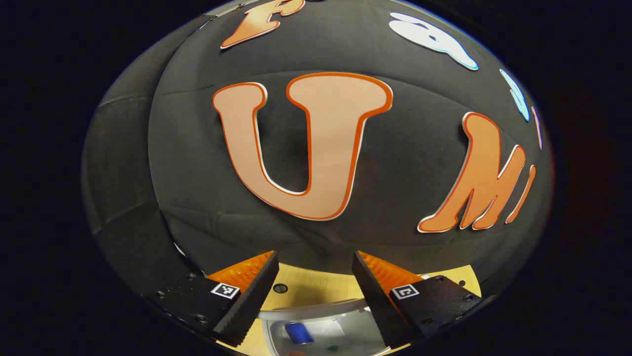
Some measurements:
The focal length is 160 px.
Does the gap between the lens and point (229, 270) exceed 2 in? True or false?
true
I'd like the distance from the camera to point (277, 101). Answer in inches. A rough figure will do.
It's roughly 9 in from the lens.
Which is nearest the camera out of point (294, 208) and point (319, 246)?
The closer one is point (294, 208).
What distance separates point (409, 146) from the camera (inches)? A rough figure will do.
It's roughly 9 in from the lens.
